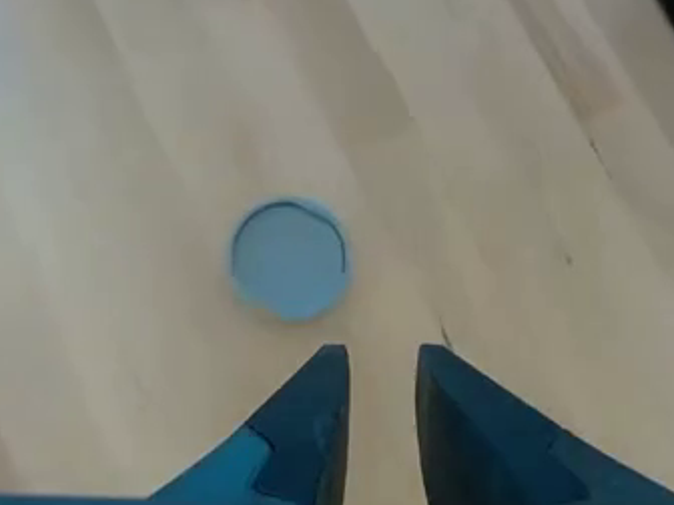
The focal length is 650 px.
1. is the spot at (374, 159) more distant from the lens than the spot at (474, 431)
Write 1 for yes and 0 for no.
1
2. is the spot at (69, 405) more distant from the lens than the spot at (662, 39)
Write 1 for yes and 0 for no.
0
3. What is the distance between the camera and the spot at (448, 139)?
Close to 39.6 cm.
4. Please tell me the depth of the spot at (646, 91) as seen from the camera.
41.7 cm from the camera.
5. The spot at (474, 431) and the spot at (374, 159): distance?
Straight line: 32.4 cm.
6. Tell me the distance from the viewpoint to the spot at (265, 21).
Roughly 40.0 cm from the viewpoint.
